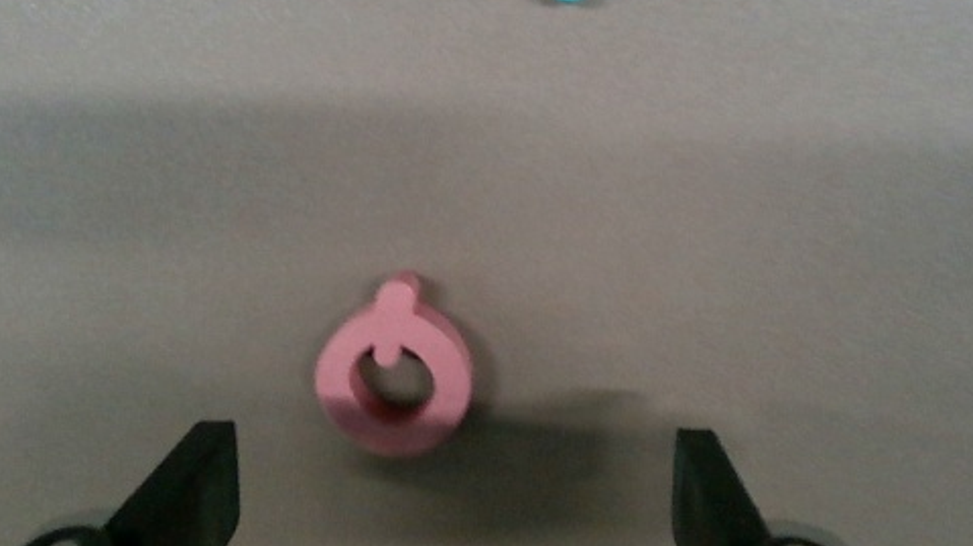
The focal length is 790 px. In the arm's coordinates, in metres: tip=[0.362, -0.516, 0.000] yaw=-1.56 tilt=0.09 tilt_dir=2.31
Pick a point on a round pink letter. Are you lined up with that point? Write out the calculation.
Round pink letter: pixel (393, 374)
Spot straight below the gripper: (462, 447)
Error right in the image: about -0.015 m
Error up in the image: about 0.017 m
Image right, in the arm's axes = (cos(yaw), sin(yaw)) = (cos(-1.56), sin(-1.56)) = (0.011, -1.000)
Image up, in the arm's axes = (-sin(yaw), cos(yaw)) = (1.000, 0.011)
Move = error right * image right + error up * image up = -0.015 * (0.011, -1.000) + 0.017 * (1.000, 0.011) = (0.017, 0.015) m
Target = tip + move = (0.362, -0.516) + (0.017, 0.015) = (0.379, -0.501) m
Distance to move = sqrt(0.017^2 + 0.015^2) = 0.023 m
Lined up (within 0.02 m)? 0.023 >= 0.02, so no
